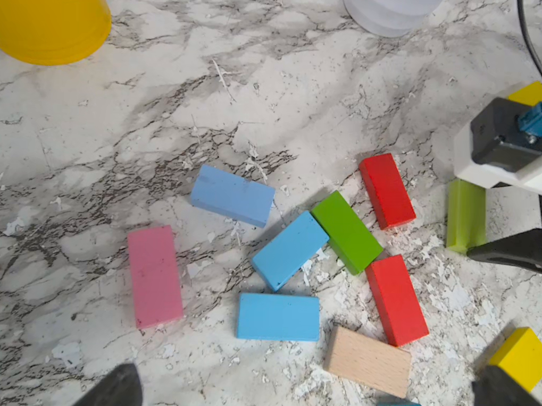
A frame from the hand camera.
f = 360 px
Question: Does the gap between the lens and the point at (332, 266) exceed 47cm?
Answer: no

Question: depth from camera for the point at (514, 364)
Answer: about 27.5cm

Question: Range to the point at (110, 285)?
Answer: about 26.2cm

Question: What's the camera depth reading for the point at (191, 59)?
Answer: about 32.7cm

